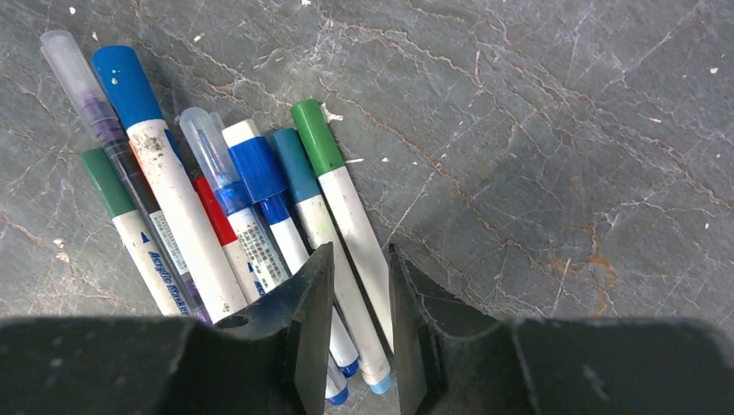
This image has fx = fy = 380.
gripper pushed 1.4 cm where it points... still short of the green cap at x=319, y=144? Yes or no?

Yes

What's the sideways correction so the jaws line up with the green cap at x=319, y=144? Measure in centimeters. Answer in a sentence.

The horizontal offset in the image from the tool tip to the green cap at x=319, y=144 is 1.7 cm left.

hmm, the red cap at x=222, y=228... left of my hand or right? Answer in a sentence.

Measured against the claw, the red cap at x=222, y=228 lies left.

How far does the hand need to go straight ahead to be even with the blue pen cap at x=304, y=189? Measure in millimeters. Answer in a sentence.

Depth-wise, along the approach, the blue pen cap at x=304, y=189 lies in front of the fingers by 21 mm.

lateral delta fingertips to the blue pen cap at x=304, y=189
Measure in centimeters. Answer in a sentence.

For the fingers to line up with the blue pen cap at x=304, y=189, the hand should shift 2.3 cm left.

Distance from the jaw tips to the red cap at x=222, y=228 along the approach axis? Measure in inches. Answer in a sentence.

To be level with the red cap at x=222, y=228, the gripper must still advance 0.4 in.

